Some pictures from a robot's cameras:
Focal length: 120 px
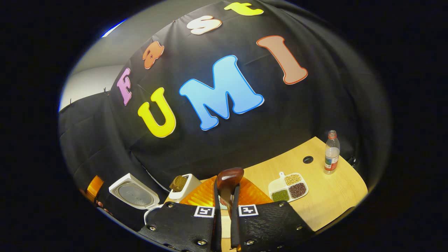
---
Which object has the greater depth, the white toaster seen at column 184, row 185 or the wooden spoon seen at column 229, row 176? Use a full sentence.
Between the white toaster seen at column 184, row 185 and the wooden spoon seen at column 229, row 176, the greater distance from the camera belongs to the white toaster.
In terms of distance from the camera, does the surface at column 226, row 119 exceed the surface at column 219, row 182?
Yes
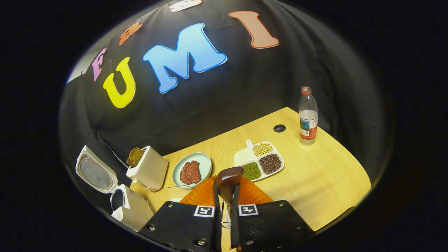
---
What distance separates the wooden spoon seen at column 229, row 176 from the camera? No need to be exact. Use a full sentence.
The estimated depth of the wooden spoon seen at column 229, row 176 from the camera is 4 inches.
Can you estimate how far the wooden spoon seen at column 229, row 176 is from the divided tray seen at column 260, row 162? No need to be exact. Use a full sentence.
The segment joining the divided tray seen at column 260, row 162 and the wooden spoon seen at column 229, row 176 has a length of 11 inches.
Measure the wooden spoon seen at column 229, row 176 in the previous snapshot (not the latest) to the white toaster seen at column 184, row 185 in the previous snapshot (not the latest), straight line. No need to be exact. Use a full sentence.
The Euclidean distance from the wooden spoon seen at column 229, row 176 in the previous snapshot (not the latest) to the white toaster seen at column 184, row 185 in the previous snapshot (not the latest) measures 21 inches.
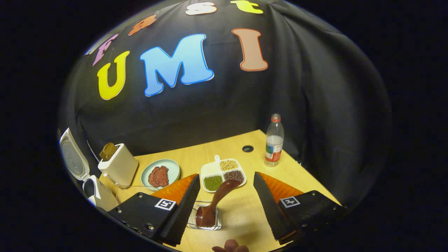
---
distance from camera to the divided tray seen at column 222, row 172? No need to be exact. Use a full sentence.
Along the camera's viewing axis, the divided tray seen at column 222, row 172 is 16 inches out.
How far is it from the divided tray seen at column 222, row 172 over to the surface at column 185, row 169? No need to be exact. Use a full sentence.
From the divided tray seen at column 222, row 172 to the surface at column 185, row 169 it is 7 inches.
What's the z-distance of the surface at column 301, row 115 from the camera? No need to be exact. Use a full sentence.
The distance between the lens and the surface at column 301, row 115 is 21 inches.
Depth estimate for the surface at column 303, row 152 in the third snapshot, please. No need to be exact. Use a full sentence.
From the lens, the surface at column 303, row 152 in the third snapshot is about 23 inches away.
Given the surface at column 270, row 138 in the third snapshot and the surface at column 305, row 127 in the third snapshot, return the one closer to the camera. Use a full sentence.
For the surface at column 270, row 138 in the third snapshot versus the surface at column 305, row 127 in the third snapshot, closer to the camera is the surface at column 270, row 138 in the third snapshot.
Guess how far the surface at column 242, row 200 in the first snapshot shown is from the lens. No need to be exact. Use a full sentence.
The surface at column 242, row 200 in the first snapshot shown is at a depth of 3 inches.
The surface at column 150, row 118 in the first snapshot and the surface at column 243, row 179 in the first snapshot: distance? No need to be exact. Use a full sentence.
The direct distance between the surface at column 150, row 118 in the first snapshot and the surface at column 243, row 179 in the first snapshot works out to 28 inches.
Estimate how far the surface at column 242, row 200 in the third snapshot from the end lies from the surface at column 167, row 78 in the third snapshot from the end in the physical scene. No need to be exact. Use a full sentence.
distance from the surface at column 167, row 78 in the third snapshot from the end to the surface at column 242, row 200 in the third snapshot from the end is roughly 27 inches
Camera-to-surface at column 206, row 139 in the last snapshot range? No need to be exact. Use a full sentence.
The depth of the surface at column 206, row 139 in the last snapshot is 24 inches.
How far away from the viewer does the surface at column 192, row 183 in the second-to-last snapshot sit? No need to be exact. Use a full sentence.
The surface at column 192, row 183 in the second-to-last snapshot has a depth from the camera of 15 inches.
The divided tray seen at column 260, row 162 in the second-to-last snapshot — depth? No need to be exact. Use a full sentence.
The distance from the camera to the divided tray seen at column 260, row 162 in the second-to-last snapshot is 14 inches.
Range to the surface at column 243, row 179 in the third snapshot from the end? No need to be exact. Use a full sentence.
The distance between the camera and the surface at column 243, row 179 in the third snapshot from the end comes out to 5 inches.
